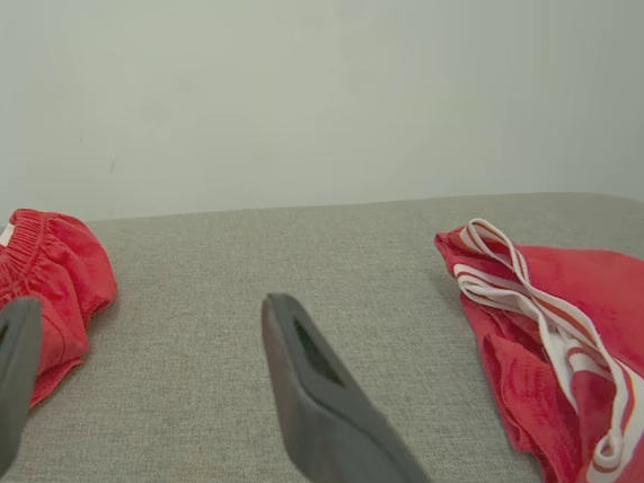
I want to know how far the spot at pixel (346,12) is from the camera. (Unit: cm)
Somewhere near 62.2 cm.
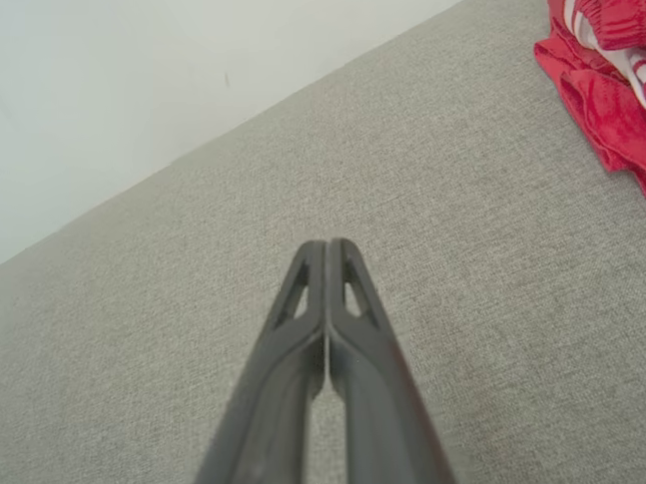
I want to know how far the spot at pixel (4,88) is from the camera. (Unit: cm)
Somewhere near 62.8 cm.
